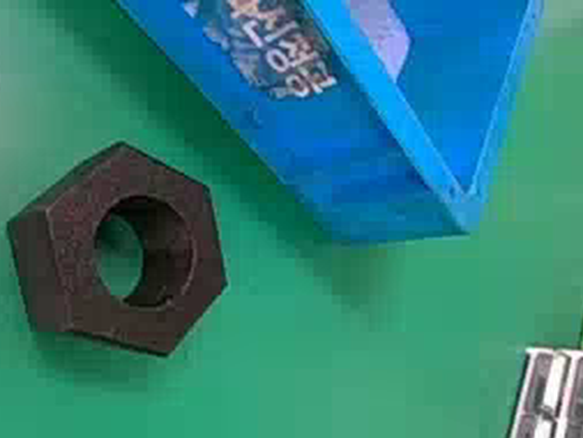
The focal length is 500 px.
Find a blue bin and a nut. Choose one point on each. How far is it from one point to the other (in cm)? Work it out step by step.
Blue bin: pixel (374, 139), depth ≈ 27.8 cm
Nut: pixel (123, 185), depth ≈ 21.5 cm
Difference across the image ≈ 13.2 cm
Depth difference = 27.8 - 21.5 = 6.3 cm
Straight-line distance = √(difference across the image² + depth difference²) = √(13.2² + 6.3²) = 14.6 cm
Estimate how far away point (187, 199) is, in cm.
23.7
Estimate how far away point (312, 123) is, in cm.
29.5
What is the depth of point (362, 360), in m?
0.398
